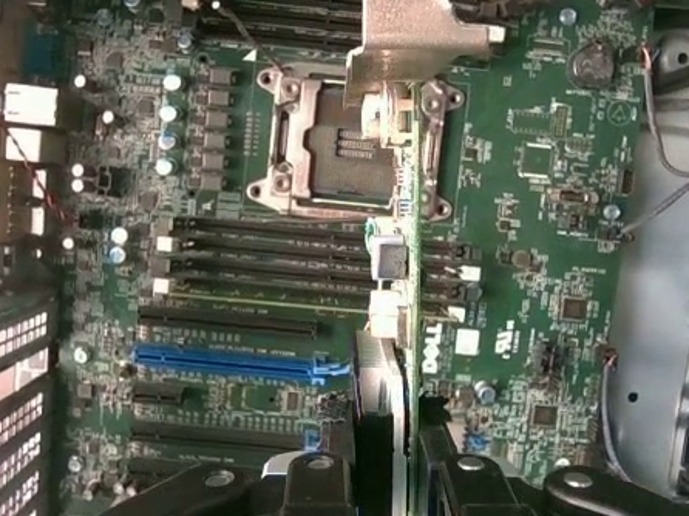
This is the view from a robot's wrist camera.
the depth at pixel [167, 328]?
0.312 m
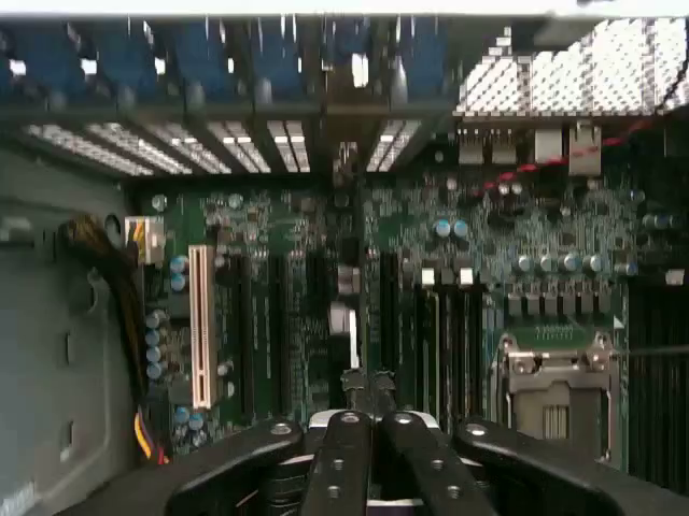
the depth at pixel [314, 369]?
0.233 m
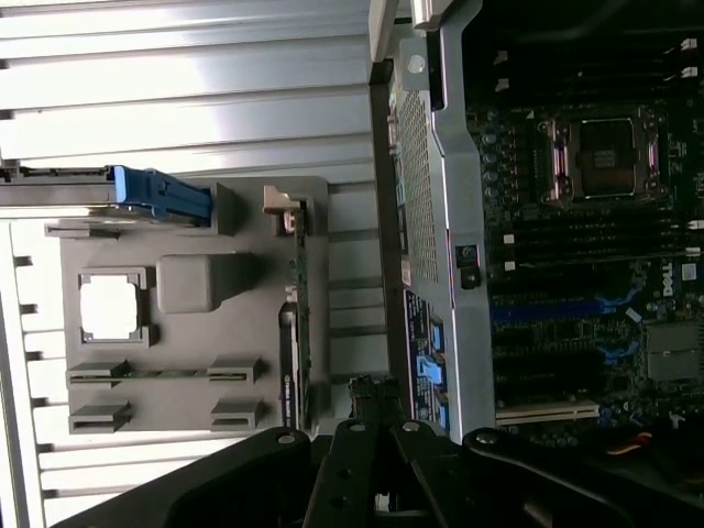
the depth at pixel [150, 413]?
0.358 m
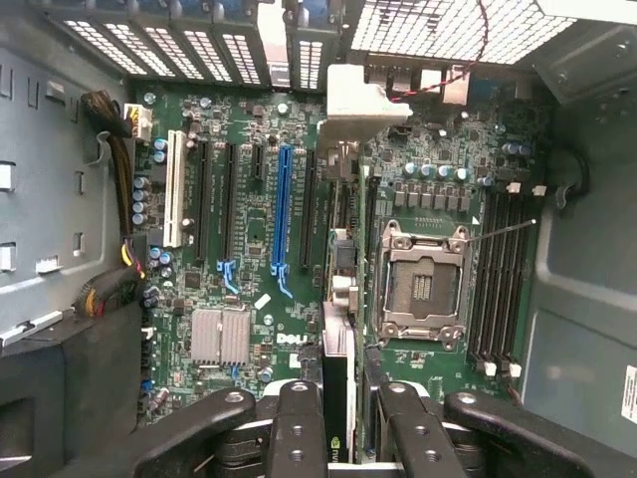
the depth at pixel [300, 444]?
0.078 m
